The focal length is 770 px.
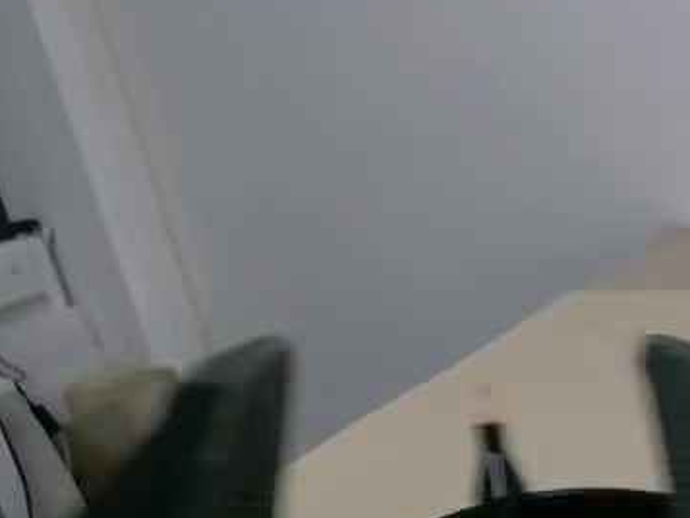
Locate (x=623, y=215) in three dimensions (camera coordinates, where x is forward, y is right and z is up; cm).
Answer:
(78.3, 29.0, 4.6)

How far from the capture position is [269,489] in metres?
0.09

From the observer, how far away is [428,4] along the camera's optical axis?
2.829 feet

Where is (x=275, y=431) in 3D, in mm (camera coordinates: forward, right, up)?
(91, -8, -21)

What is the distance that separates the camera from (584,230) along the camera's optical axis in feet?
2.68

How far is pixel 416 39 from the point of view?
887 millimetres

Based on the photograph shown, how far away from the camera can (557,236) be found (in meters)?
0.84

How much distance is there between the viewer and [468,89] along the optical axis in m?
0.86

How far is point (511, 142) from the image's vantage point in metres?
0.84

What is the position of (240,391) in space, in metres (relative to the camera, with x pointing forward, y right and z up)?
(0.082, -0.011, -0.014)

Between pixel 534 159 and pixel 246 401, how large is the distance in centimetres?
79.2

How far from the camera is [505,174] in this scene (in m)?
0.86

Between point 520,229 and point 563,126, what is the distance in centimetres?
13.1

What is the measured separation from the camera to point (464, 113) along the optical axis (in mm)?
874
